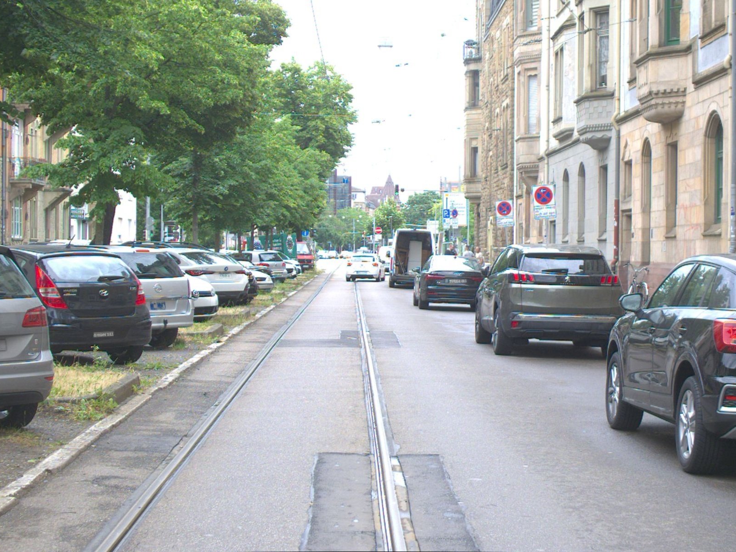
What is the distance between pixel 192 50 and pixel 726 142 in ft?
33.3

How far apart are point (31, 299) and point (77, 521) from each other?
376 centimetres

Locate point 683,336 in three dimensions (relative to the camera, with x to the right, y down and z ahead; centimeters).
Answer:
(211, 40, 1056)

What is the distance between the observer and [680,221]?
109 ft

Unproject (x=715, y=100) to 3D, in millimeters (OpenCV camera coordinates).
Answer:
(6580, -3289, 29853)

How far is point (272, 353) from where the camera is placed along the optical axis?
22.1 m

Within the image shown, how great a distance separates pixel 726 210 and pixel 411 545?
888 inches

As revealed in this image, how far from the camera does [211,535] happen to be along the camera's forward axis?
8.16 meters

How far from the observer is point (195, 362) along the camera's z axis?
19.5 m

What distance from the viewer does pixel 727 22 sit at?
95.0 ft

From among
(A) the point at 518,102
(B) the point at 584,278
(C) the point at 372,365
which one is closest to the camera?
(C) the point at 372,365

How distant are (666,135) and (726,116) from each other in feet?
17.7

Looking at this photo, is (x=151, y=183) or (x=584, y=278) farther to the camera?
(x=151, y=183)

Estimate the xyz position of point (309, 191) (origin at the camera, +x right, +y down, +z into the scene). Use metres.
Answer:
(-2.31, -3.33, 62.44)

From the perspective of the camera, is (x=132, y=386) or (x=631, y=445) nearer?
(x=631, y=445)

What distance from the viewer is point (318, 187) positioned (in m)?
70.5

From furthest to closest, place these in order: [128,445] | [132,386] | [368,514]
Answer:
1. [132,386]
2. [128,445]
3. [368,514]

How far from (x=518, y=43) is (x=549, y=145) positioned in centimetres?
1270

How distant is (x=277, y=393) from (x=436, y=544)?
8.14m

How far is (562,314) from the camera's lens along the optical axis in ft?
72.0

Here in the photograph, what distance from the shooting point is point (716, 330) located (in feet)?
34.4

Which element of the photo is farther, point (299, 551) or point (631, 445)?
point (631, 445)

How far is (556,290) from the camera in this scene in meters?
22.0
